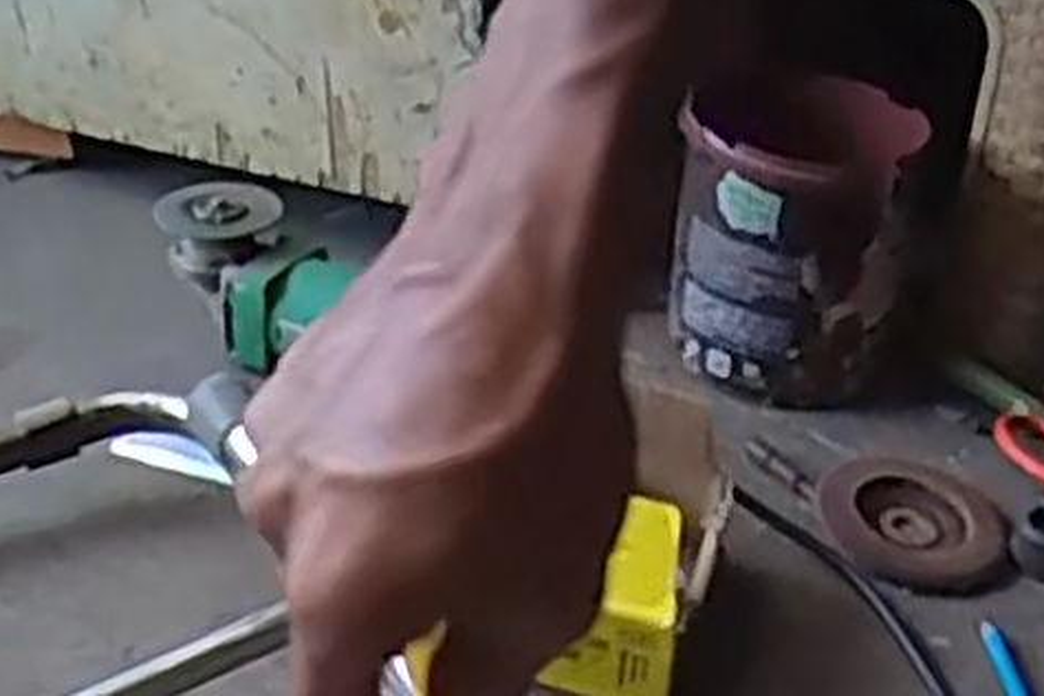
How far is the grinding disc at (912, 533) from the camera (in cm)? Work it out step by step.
Opposite edges: (816, 490), (1007, 557)
True size ~ 10.2 cm
Apparent size = sqrt((1007 - 816)**2 + (557 - 490)**2) = 202 px
Focal length ~ 1490 px
Distance = focal length * true size / apparent size = 1490 * 10.2 / 202 = 75.2 cm
